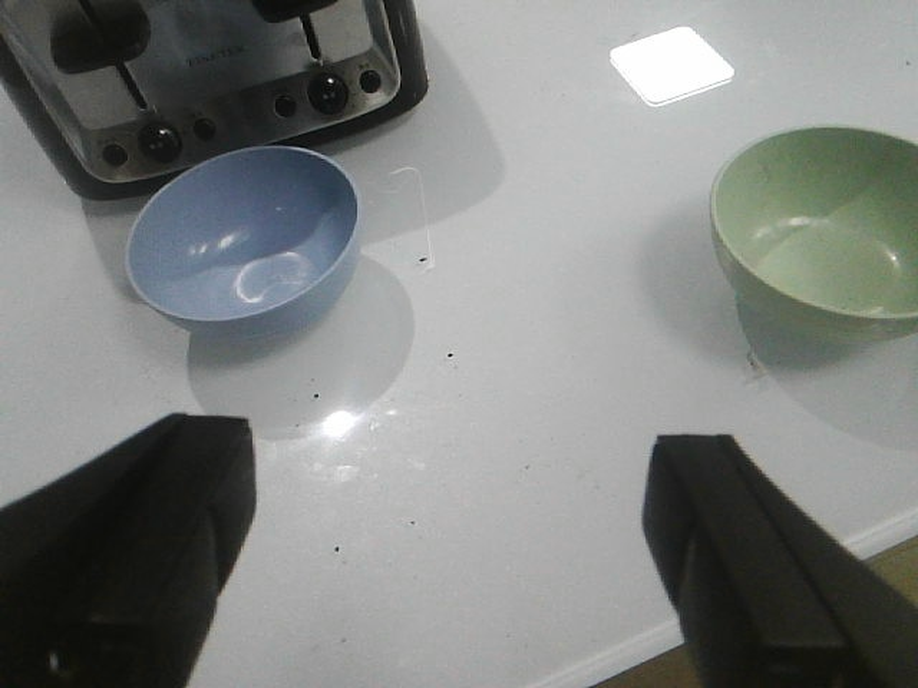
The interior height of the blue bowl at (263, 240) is 2.0 in.
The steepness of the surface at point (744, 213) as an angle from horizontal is 66°.
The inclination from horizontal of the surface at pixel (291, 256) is 7°.
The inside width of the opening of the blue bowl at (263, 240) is 5.1 in.
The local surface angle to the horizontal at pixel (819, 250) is 6°.
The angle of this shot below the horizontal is 55°.
